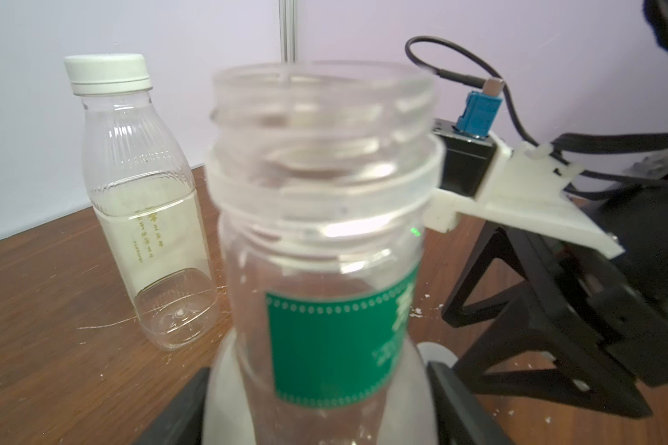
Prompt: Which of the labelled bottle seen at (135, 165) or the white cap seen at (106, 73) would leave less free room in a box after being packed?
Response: the labelled bottle

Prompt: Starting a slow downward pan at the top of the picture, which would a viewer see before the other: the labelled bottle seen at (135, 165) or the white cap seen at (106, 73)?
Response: the white cap

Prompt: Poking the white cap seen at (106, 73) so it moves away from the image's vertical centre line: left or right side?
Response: right

